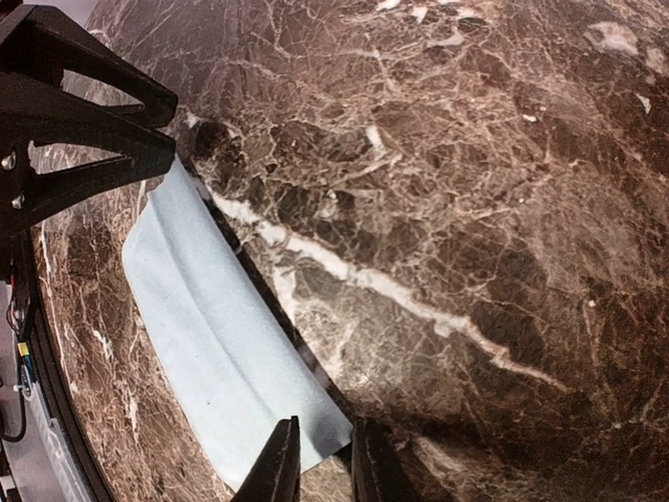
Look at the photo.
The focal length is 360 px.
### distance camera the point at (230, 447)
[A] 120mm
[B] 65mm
A

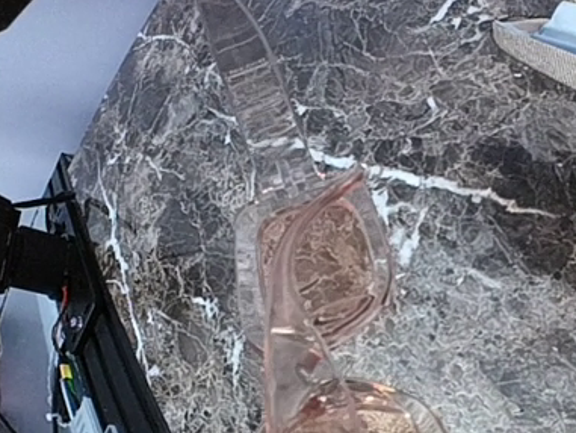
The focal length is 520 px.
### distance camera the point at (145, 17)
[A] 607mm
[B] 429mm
A

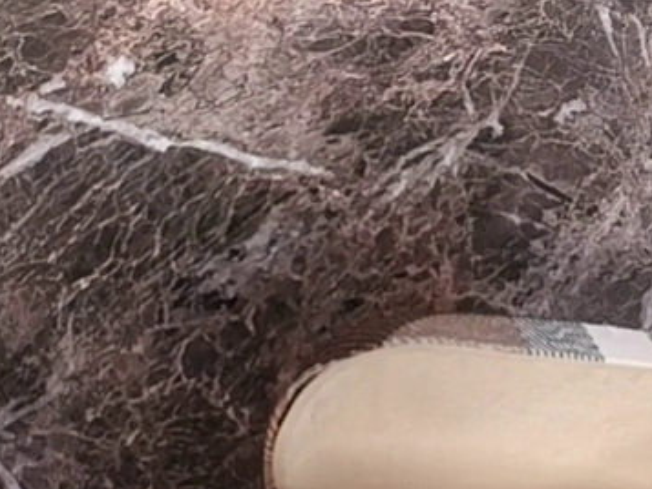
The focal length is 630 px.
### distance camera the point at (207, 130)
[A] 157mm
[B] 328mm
A

